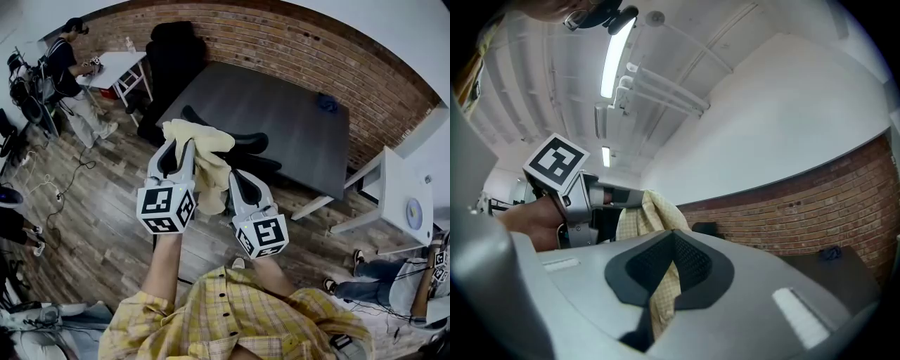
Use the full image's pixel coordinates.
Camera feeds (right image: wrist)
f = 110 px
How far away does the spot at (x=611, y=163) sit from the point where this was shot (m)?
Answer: Depth: 3.875 metres.
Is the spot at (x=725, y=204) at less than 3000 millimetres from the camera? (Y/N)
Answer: Y.
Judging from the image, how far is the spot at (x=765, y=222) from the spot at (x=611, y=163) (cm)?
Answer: Around 472.2 centimetres, point to point.
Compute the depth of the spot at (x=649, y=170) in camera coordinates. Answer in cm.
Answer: It's 361.0 centimetres away.
